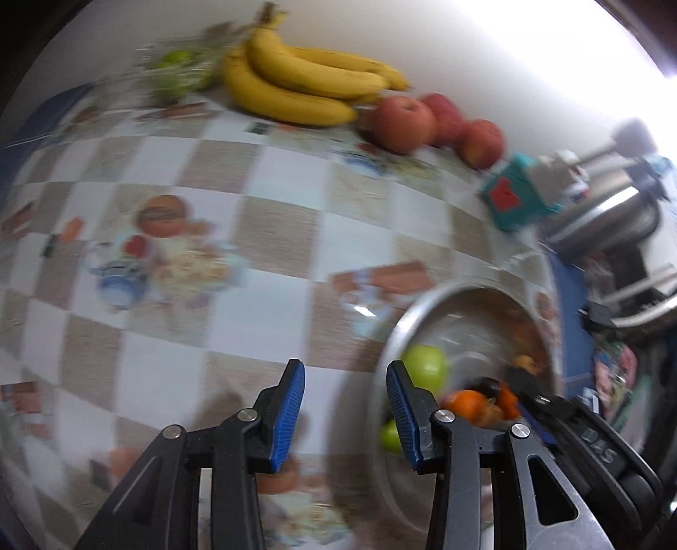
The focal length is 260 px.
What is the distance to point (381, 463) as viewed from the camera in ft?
0.440

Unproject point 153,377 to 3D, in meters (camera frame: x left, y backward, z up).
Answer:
(0.125, -0.133, -0.052)

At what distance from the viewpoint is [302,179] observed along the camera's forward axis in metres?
0.206

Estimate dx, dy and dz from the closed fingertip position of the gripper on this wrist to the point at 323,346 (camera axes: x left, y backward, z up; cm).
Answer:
(1.3, -4.5, 0.2)

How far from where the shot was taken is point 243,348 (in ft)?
0.522

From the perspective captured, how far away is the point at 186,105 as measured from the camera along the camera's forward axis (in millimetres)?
197

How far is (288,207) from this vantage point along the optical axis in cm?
19.5

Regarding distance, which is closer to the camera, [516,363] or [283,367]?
[283,367]

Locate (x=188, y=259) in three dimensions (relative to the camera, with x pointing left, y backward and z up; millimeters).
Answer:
(110, -161, 28)

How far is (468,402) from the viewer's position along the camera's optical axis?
0.167 metres

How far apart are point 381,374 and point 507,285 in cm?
20.6

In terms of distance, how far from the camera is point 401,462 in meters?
0.165

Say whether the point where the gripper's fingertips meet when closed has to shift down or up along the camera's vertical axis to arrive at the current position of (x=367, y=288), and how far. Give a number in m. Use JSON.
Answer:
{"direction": "up", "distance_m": 0.042}

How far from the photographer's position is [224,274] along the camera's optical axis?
0.549ft

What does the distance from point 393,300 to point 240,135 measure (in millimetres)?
211

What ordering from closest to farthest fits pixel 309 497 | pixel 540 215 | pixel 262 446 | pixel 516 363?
pixel 262 446, pixel 309 497, pixel 516 363, pixel 540 215

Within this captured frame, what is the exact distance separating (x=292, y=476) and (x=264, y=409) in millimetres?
108

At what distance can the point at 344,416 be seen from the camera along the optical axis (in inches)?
6.55

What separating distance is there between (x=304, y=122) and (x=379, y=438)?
0.931 feet

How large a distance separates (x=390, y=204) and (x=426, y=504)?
270 mm

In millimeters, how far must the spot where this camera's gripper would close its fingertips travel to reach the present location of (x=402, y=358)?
54

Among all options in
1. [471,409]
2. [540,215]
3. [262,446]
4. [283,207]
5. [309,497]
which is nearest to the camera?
[262,446]

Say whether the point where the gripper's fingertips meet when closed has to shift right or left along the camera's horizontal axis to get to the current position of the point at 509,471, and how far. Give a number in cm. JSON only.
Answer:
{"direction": "right", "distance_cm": 4.8}

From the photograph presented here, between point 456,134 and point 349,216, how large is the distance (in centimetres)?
21.0

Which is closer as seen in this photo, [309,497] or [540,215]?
[309,497]

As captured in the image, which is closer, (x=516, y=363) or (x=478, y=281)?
(x=478, y=281)

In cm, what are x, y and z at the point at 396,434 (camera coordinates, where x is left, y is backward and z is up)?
(-3.5, -15.0, -8.9)
